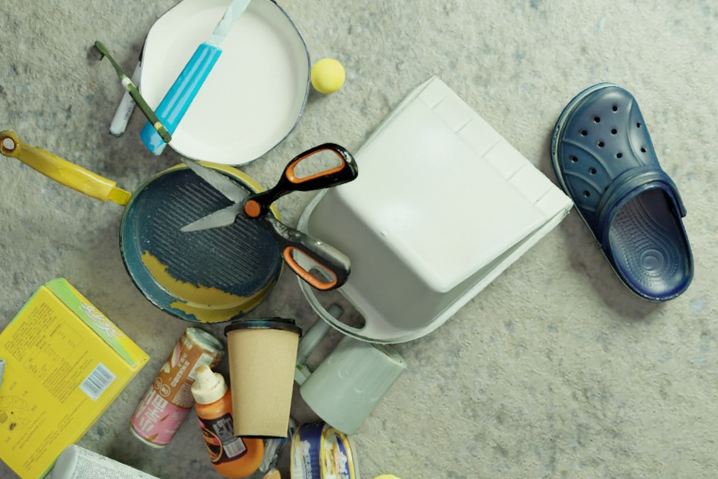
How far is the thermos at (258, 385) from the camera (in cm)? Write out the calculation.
Edge pixels: (262, 319), (262, 438)
Physical size parallel to the image plane ≈ 13.8 cm
Apparent size = 438 - 319 = 119 px
Focal length ≈ 870 px
Depth = focal length * physical size / apparent size = 870 * 13.8 / 119 = 100.9 cm
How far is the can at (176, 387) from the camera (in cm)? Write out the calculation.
Edge pixels: (210, 333), (142, 442)
Physical size parallel to the image plane ≈ 15.6 cm
Apparent size = sqrt((210 - 142)^2 + (442 - 333)^2) = 128 px
Depth = focal length * physical size / apparent size = 870 * 15.6 / 128 = 106.0 cm
